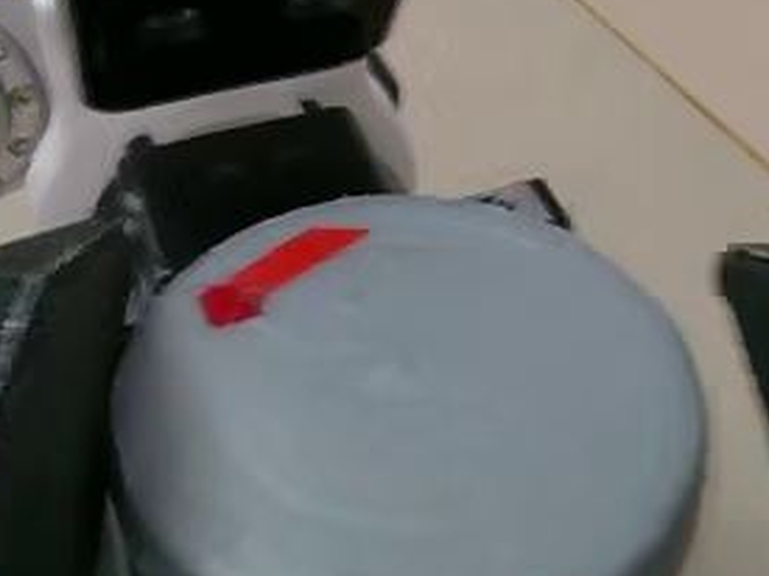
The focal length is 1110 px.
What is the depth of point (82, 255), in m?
0.09
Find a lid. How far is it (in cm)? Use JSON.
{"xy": [409, 443], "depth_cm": 8.2}
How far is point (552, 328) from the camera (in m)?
0.09
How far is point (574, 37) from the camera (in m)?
0.52
